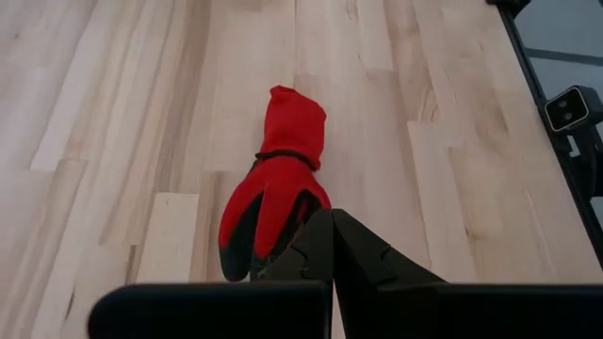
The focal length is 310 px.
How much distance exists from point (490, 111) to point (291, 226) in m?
0.33

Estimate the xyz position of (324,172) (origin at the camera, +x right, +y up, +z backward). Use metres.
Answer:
(0.022, -0.001, -0.329)

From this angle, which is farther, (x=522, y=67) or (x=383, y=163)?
(x=522, y=67)

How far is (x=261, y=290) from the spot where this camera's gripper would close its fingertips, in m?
0.07

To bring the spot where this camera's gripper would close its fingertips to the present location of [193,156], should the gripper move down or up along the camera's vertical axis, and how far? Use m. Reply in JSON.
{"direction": "up", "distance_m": 0.035}

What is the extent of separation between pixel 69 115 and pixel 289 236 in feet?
0.89

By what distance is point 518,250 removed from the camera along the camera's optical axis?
0.32m

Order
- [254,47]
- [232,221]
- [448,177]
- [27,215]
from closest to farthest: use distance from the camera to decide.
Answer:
[232,221]
[27,215]
[448,177]
[254,47]

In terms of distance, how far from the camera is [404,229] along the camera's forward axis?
0.31 meters

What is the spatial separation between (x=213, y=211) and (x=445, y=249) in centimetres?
23.7

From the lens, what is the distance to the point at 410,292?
1.74 inches

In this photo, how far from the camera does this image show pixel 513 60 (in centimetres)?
44.8

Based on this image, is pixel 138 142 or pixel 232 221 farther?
pixel 138 142

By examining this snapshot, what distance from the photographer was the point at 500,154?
371mm

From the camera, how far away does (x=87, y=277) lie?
258mm

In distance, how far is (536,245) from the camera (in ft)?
1.07

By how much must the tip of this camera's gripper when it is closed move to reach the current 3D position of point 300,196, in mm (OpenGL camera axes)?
(-13, -1, -140)

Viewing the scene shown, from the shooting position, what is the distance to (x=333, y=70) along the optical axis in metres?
0.39

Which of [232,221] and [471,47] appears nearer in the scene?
[232,221]

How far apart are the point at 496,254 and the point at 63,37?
0.55 m

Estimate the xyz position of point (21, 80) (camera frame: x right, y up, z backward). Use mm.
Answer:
(-306, 99, -327)

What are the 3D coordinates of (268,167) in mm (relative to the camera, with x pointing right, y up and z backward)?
(-31, 4, -267)

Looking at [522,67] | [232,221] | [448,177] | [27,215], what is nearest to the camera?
[232,221]

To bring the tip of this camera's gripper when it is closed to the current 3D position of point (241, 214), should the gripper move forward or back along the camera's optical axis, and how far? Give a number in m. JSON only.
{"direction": "forward", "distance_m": 0.136}

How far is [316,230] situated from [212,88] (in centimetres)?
31.3

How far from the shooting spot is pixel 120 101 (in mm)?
333

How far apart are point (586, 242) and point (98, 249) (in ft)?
1.65
